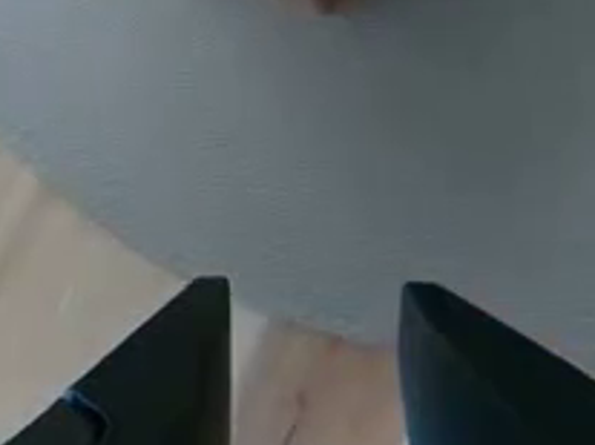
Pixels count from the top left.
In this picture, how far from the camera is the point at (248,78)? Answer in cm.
Its depth is about 23.6 centimetres.
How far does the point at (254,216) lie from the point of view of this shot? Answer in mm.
Depth: 234 millimetres.
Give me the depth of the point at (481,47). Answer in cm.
Depth: 22.7 centimetres.
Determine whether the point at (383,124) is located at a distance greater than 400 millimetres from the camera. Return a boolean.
false
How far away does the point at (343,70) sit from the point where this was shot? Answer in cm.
The camera is 23.2 centimetres from the point at (343,70).
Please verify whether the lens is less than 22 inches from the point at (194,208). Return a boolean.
true
